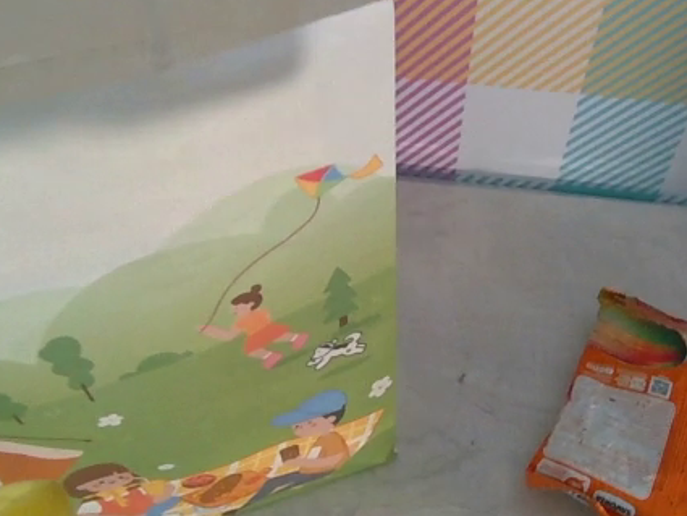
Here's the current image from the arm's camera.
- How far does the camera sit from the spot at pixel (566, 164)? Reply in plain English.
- Estimated at 527 mm.
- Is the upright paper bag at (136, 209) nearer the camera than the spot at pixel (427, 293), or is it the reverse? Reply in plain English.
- That's the upright paper bag at (136, 209).
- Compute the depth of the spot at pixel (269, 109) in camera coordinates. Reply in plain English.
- Depth: 180 mm.
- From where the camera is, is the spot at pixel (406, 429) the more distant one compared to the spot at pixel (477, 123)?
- No
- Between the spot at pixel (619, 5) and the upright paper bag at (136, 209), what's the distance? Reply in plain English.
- Roughly 386 mm in a straight line.
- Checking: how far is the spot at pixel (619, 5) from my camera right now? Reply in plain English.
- Somewhere near 430 mm.
